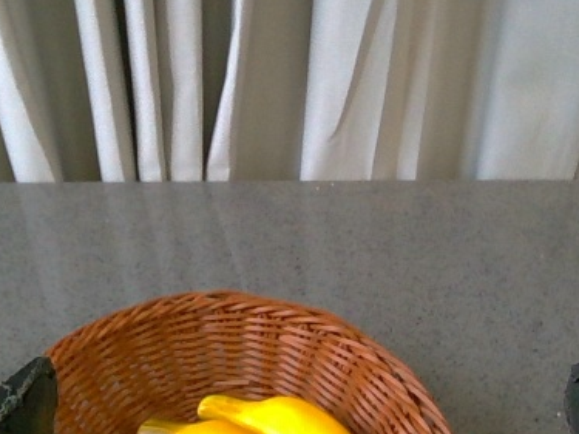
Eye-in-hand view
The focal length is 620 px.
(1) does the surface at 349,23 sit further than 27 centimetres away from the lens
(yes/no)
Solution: Yes
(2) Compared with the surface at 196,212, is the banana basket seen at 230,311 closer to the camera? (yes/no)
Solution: Yes
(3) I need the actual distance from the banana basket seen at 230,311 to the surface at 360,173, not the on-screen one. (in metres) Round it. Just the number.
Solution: 0.31
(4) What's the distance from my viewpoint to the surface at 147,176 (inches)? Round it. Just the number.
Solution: 26
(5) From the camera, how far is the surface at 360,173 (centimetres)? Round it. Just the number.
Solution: 65
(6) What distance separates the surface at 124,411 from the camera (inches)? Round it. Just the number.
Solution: 14
